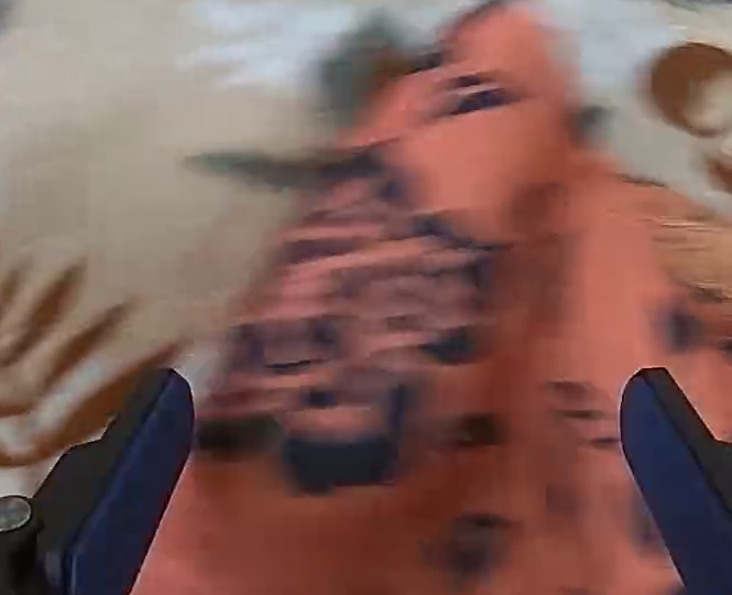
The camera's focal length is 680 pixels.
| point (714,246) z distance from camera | 25.5cm |
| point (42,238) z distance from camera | 20.3cm |
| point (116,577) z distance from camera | 8.3cm |
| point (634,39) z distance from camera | 32.5cm |
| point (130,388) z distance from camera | 19.1cm |
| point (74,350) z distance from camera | 19.1cm |
